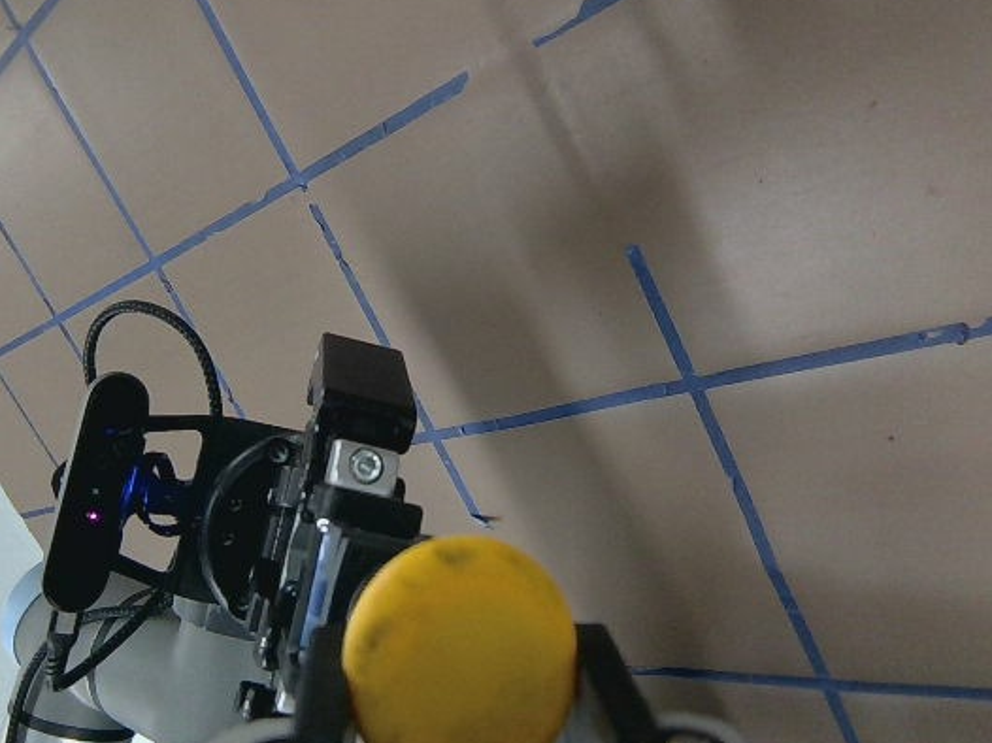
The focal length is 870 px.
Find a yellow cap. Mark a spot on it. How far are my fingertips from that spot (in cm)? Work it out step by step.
Where the fingertips would meet: pixel (460, 686), depth ~ 16.0 cm
Yellow cap: pixel (462, 666), depth ~ 13.8 cm
Forward = object depth - fingertip depth = 13.8 - 16.0 = -2.2 cm
Right of the fingertips ~ -0.1 cm
Down from the fingertips ~ -1.1 cm
Distance = sqrt(forward**2 + right**2 + down**2) = sqrt((-2.2)**2 + (-0.1)**2 + (-1.1)**2) = 2.5 cm
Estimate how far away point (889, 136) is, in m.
0.435
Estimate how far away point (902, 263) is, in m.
0.459
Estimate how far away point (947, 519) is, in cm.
51.1
